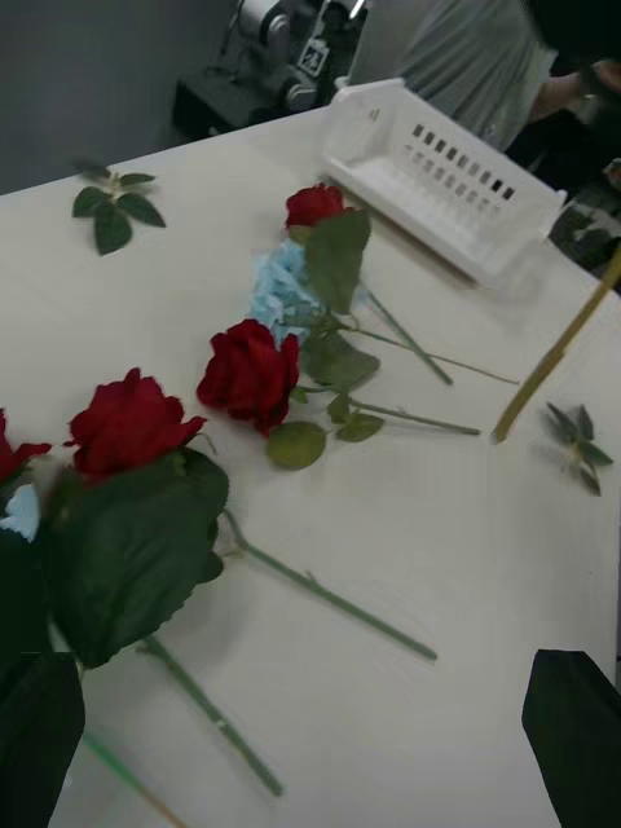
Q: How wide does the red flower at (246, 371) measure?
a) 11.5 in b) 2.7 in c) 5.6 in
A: b
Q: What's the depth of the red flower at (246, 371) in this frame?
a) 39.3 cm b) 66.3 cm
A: a
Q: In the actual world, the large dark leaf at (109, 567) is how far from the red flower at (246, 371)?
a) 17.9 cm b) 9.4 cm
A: a
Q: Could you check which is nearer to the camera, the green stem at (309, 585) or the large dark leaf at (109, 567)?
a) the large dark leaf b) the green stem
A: a
